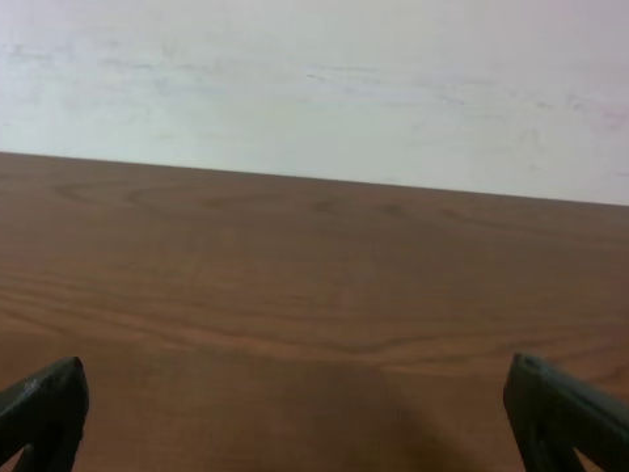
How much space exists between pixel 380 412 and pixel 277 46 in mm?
442

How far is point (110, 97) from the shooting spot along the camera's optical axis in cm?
57.2

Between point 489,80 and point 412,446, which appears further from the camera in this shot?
point 489,80

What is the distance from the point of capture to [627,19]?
505mm

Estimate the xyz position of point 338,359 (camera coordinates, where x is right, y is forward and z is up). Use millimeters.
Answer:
(18, 328, -95)

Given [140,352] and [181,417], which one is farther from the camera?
[140,352]

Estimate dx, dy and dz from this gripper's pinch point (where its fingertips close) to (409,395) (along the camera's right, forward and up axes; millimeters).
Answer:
(72, 210, -79)

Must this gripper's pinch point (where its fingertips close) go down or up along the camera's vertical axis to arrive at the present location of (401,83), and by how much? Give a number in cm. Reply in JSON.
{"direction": "up", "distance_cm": 22.9}

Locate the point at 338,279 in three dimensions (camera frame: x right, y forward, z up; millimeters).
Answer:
(23, 417, -43)

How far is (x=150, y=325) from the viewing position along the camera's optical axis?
0.339 m

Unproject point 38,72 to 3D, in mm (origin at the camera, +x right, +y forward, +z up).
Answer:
(-380, 560, 225)

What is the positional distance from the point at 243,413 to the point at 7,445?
0.735 ft

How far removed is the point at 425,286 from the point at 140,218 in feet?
1.058

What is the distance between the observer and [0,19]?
53.1 cm

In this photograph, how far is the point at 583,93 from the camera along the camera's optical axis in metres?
0.544

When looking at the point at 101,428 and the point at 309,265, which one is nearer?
the point at 101,428

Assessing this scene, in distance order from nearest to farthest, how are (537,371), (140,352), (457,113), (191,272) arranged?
1. (537,371)
2. (140,352)
3. (191,272)
4. (457,113)

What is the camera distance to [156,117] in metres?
0.583

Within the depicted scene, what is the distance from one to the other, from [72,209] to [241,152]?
0.763ft

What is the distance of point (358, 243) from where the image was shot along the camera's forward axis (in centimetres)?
47.8

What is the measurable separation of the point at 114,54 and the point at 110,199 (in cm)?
19.9

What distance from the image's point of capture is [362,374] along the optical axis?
0.317 meters

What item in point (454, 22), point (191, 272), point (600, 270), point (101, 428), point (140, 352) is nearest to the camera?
point (101, 428)

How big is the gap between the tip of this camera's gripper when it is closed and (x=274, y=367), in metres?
0.231

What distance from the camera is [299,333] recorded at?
0.347 meters

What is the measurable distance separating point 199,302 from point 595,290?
1.272ft

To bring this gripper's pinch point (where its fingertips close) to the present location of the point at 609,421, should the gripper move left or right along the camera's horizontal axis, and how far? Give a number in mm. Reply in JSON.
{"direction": "right", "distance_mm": 51}
